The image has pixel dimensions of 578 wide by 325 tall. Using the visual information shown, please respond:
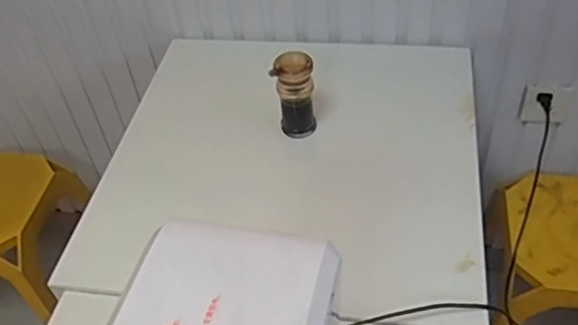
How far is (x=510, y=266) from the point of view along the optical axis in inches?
46.34

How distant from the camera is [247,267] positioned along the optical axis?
16.70 inches

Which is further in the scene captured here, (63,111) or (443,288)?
(63,111)

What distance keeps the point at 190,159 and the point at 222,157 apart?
5.5 centimetres

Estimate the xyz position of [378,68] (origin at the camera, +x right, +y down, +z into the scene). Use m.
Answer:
(0.181, -0.191, 1.210)

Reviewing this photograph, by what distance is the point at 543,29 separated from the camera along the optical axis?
44.52 inches

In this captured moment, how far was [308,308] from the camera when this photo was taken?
0.40 metres

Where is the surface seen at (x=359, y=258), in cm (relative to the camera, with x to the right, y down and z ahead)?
(9.9, 13.5, 84.1)

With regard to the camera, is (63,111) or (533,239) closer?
(533,239)

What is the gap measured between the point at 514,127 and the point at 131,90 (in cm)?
85.2

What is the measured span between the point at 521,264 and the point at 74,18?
1.04 m

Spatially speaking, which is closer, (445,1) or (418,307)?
(418,307)

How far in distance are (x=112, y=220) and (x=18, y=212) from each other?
51.1cm

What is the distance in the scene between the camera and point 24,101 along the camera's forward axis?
149.0 centimetres

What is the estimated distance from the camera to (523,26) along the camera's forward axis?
3.636ft

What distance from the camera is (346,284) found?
819 millimetres

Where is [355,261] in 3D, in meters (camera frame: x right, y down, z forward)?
(0.093, 0.138, 0.838)

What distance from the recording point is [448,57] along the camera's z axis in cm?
116.9

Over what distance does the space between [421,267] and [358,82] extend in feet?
1.69

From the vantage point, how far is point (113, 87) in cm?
139.7

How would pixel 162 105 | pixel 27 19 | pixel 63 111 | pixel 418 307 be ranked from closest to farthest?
pixel 418 307 → pixel 162 105 → pixel 27 19 → pixel 63 111

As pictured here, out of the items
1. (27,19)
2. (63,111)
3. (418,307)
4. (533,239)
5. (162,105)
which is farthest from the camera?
(63,111)

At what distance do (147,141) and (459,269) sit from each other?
1.814ft
